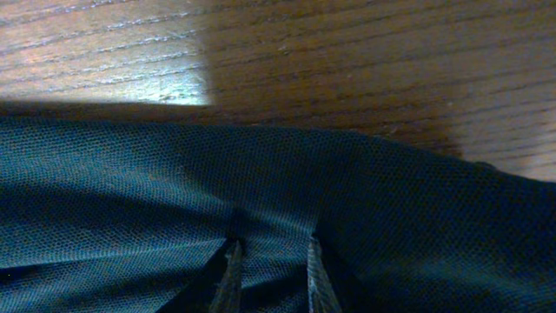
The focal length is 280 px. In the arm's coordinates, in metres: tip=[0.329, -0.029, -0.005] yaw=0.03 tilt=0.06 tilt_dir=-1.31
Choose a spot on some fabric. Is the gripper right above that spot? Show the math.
Fabric: pixel (130, 196)
Going straight down, the gripper lands at: (274, 258)
Gap right in the picture ≈ -0.044 m
Gap up in the picture ≈ 0.024 m
Picture right, in the arm's axes = (cos(yaw), sin(yaw)) = (cos(0.03), sin(0.03)) = (1.000, 0.030)
Picture up, in the arm's axes = (-sin(yaw), cos(yaw)) = (-0.030, 1.000)
Move = gap right · picture right + gap up · picture up = -0.044 · (1.000, 0.030) + 0.024 · (-0.030, 1.000) = (-0.045, 0.023) m
Target = tip + move = (0.329, -0.029) + (-0.045, 0.023) = (0.284, -0.006) m
Length of the move = √((-0.045)² + 0.023²) = 0.051 m
Lined up (within 0.02 m)? 0.051 ≥ 0.02, so no
